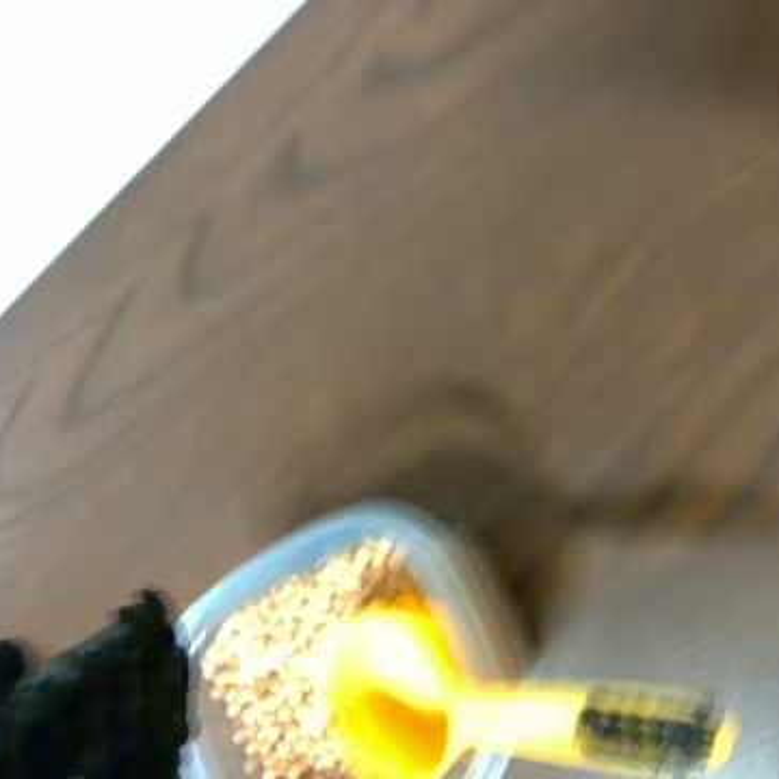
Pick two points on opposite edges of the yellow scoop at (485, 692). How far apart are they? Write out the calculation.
Actual span ≈ 15.4 cm
Opposite edges: (327, 692), (702, 692)
Span in the image = 702 - 327 = 375 px
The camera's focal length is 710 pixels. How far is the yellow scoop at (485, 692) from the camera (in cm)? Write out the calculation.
Distance from the camera = focal length * actual span / span in the image = 710 * 15.4 / 375 = 29.2 cm
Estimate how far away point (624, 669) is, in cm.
29.5
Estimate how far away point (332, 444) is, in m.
0.366
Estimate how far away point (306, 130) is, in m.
0.390
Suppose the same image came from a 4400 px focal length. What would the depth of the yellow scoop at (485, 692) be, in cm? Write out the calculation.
Distance from the camera = focal length * actual span / span in the image = 4400 * 15.4 / 375 = 180.7 cm
